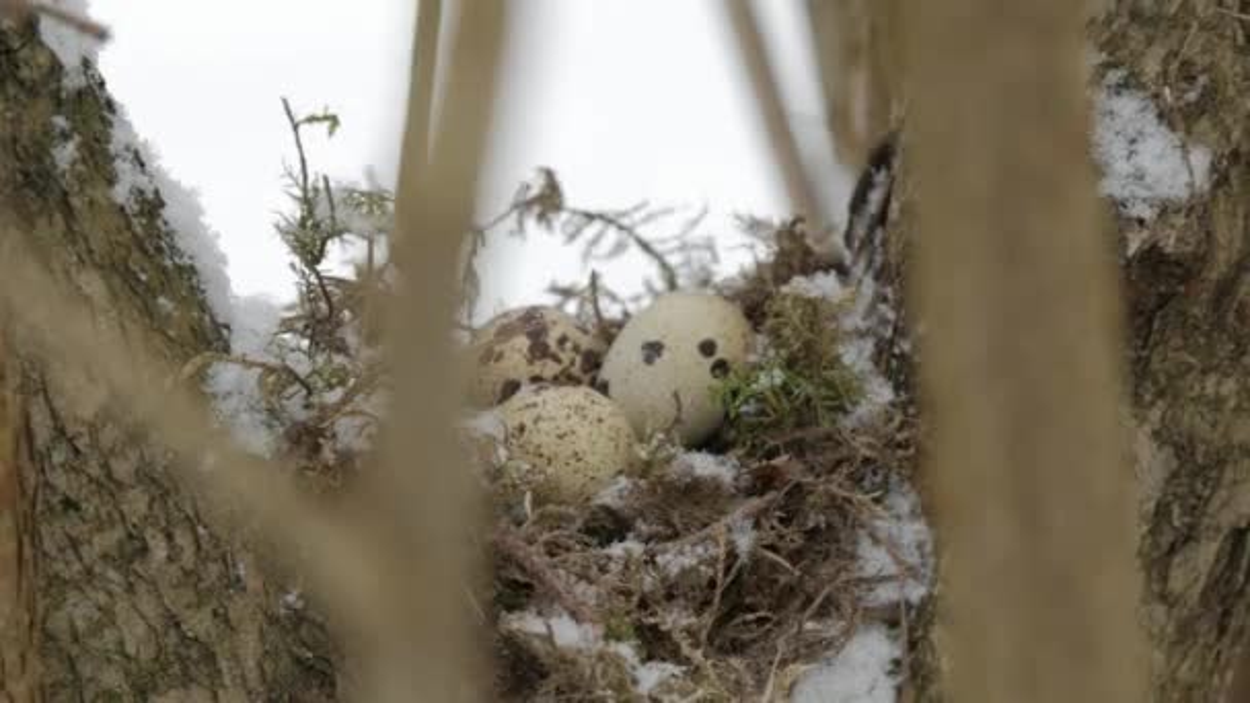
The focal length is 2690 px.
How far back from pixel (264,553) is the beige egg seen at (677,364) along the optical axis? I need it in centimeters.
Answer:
9.6
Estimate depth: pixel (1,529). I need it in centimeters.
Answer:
41.0
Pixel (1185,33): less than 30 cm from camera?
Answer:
no
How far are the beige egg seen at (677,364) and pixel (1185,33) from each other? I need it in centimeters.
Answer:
11.8
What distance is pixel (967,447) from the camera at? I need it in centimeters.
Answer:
27.2
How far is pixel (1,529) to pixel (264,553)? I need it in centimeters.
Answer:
4.5
